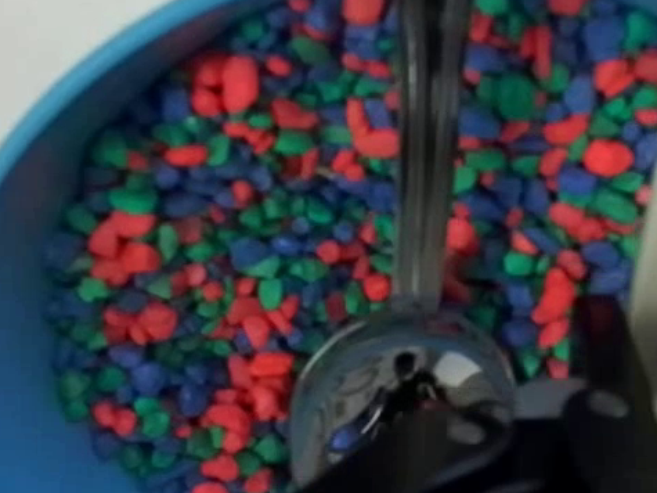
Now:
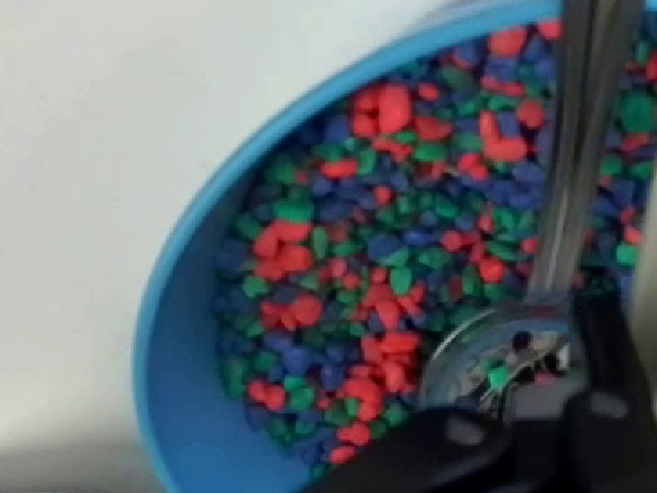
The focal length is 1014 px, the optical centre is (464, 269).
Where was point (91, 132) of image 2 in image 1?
out of view
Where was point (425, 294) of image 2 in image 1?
[298, 310]
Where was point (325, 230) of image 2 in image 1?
[174, 228]
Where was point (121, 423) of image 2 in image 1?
out of view
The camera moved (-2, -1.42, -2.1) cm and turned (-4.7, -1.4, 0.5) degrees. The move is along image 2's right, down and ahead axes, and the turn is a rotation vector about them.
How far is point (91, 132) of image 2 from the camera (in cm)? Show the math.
In image 1: out of view, so can't triangulate
Estimated depth ~ 22.6 cm
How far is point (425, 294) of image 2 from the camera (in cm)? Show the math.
In image 1: (298, 310)
Lens distortion: small
Corrected for the turn = (298, 310) rotated by (4.7, 1.4, -0.5) degrees = (323, 228)
Disparity in x = 323 - 425 = -102 px
Pixels from centre = 323 - 464 = -141 px
Depth = (focal length * move right - pixels from centre * move ahead) / disparity = (1014 * (-2) - (-141) * (-2.1)) / (-102) = (-2028 - 296.1) / (-102) = -2324.1 / (-102) = 22.8 cm
